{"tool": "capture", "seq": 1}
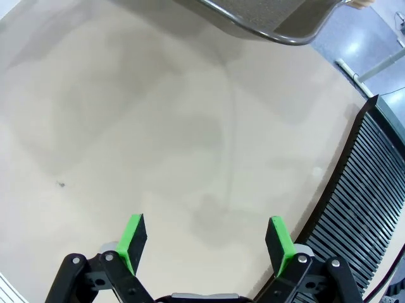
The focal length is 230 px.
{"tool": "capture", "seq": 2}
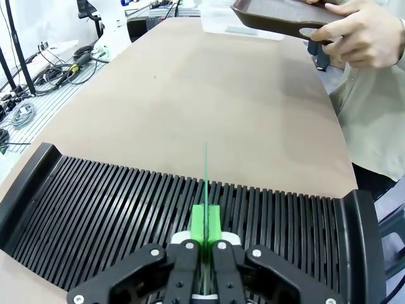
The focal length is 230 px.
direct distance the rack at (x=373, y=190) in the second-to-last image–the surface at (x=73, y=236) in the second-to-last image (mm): 434
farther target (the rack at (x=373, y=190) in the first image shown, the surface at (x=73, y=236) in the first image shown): rack at (x=373, y=190) in the first image shown
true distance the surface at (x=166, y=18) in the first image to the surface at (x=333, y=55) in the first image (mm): 1682
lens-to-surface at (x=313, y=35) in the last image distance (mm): 255
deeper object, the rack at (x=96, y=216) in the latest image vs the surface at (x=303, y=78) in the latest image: surface at (x=303, y=78) in the latest image
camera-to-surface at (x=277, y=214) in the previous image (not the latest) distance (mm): 279
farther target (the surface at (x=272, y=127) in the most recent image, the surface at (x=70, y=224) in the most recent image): surface at (x=272, y=127) in the most recent image
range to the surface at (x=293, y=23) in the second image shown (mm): 266
